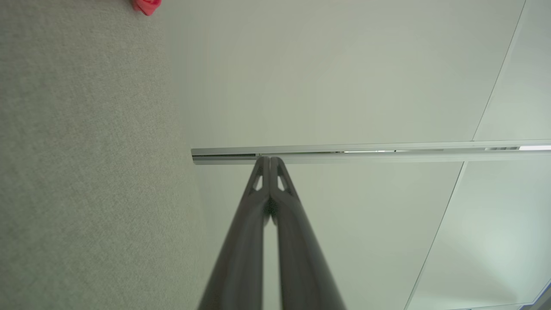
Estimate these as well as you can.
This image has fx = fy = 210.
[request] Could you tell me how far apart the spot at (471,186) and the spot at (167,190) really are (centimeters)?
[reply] 97.9
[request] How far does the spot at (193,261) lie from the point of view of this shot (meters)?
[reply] 0.364
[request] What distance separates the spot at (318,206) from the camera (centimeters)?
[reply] 80.7
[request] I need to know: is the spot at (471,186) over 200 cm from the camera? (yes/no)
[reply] No
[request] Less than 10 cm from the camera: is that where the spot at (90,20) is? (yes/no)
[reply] No
